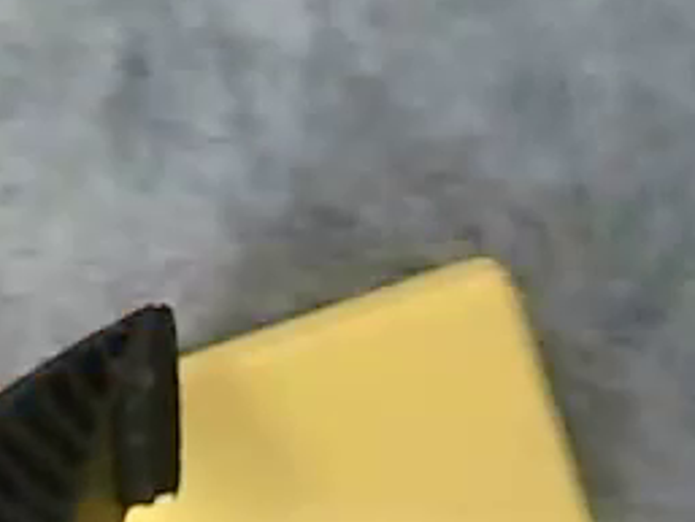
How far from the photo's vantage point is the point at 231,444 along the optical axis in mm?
152

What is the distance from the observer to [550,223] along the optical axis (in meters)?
0.17

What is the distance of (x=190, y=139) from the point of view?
16.1cm

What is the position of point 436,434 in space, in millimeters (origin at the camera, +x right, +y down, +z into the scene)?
(11, 21, 152)

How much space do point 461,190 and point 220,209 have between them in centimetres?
3.2

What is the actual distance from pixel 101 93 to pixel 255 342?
40 millimetres

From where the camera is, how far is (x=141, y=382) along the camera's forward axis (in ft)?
0.37

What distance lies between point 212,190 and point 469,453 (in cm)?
4.7

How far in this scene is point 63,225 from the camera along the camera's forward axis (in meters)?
0.16

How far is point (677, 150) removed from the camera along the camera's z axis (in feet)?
0.54

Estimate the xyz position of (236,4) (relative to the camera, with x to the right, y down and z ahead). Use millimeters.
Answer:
(-14, -34, 158)

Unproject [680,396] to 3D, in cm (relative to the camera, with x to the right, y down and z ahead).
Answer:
(4.3, 1.7, 16.9)

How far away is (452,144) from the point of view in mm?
163

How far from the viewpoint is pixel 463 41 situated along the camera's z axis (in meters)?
0.16

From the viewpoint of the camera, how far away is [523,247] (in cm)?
16.4

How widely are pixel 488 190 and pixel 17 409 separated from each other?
0.08 meters

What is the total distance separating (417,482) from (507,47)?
56 millimetres

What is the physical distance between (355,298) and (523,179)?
2.7cm
